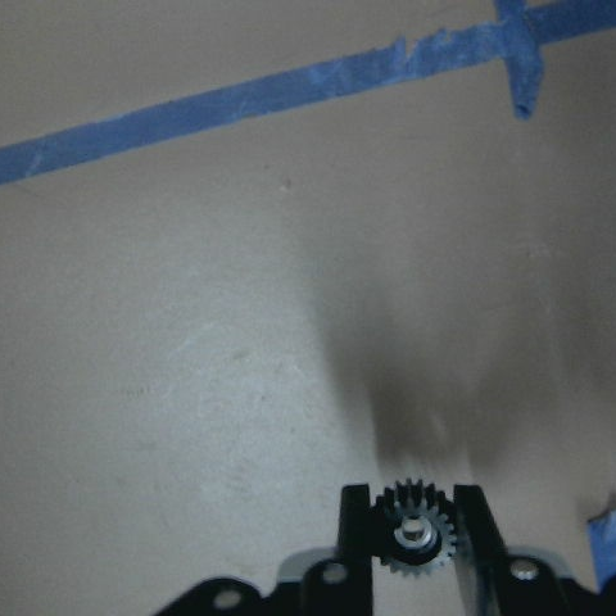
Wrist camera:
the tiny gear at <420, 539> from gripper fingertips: 0.5 inches
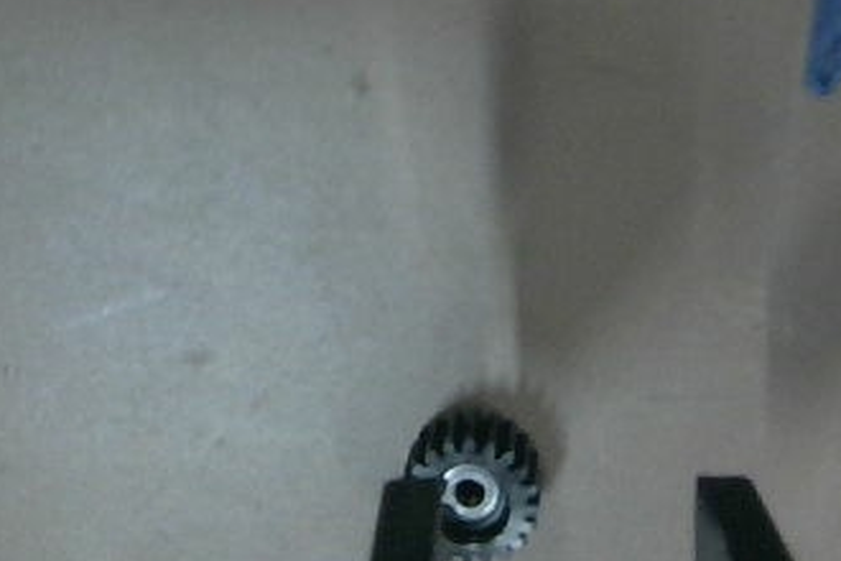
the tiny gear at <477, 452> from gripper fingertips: 1.0 inches
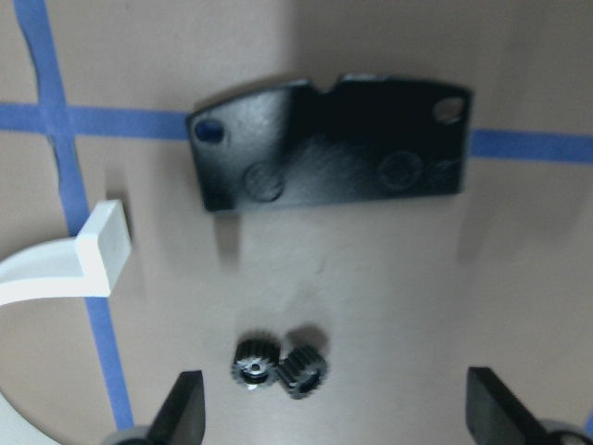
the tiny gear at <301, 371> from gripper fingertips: 1.1 inches
